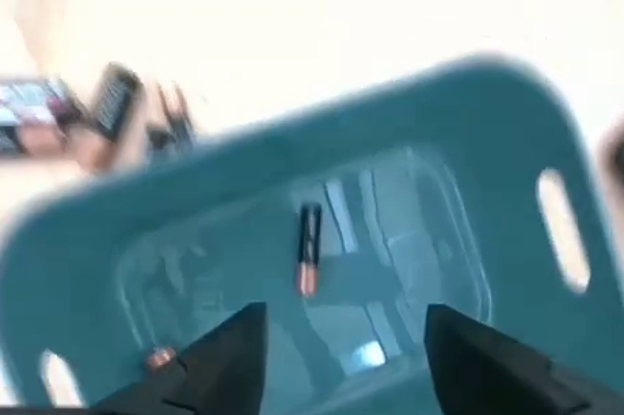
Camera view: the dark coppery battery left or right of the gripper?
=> left
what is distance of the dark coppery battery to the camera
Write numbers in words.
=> nine inches
